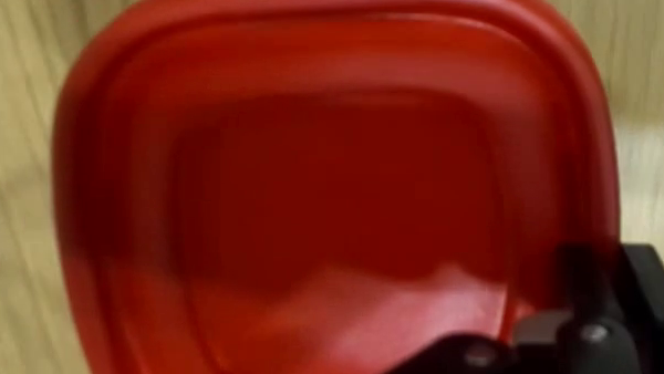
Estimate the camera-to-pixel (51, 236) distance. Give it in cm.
Looks like 29.5 cm.

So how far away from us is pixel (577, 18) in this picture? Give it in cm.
About 24.3 cm from the camera.

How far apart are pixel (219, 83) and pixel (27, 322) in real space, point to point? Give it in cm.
Best guess: 17.5 cm.

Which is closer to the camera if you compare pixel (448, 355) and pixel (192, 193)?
Pixel (448, 355).

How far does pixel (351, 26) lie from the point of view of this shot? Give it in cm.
Maybe 16.1 cm.

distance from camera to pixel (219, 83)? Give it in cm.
Depth: 17.2 cm.

